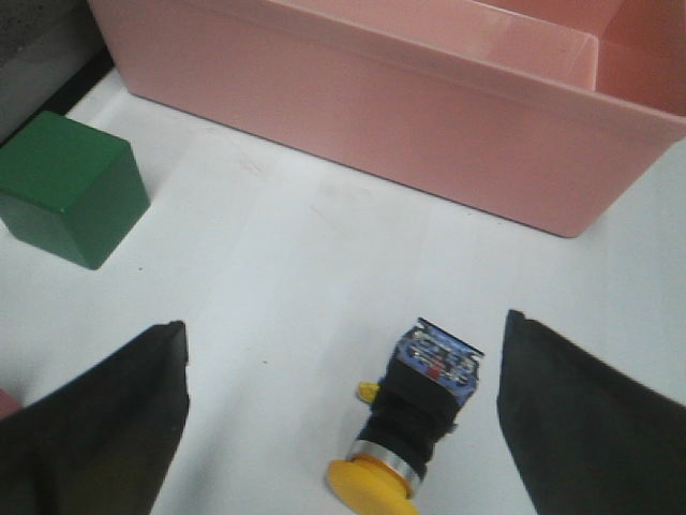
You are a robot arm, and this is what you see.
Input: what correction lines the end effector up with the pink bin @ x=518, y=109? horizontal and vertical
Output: 0.080 meters right; 0.041 meters up.
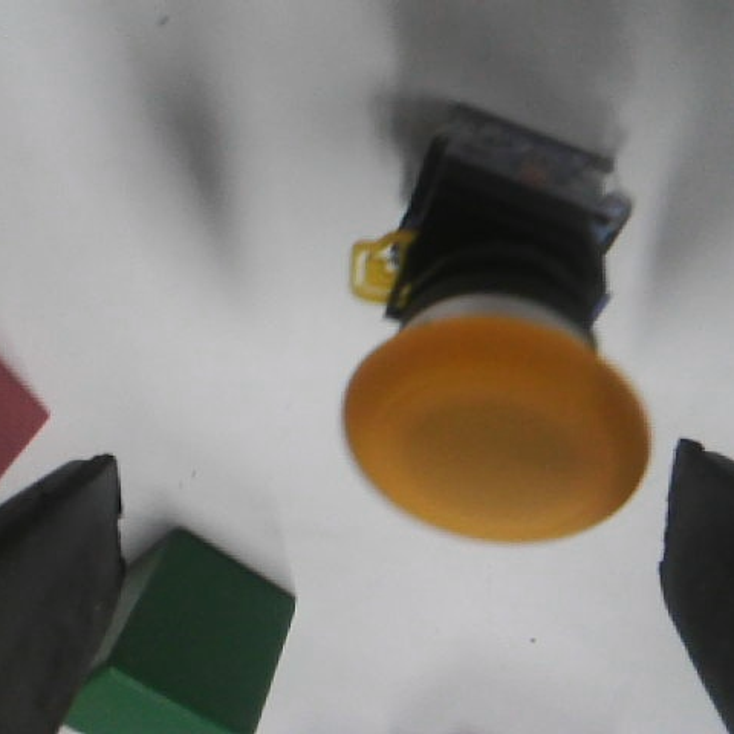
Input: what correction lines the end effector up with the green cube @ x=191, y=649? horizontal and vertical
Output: 0.053 meters left; 0.085 meters down.
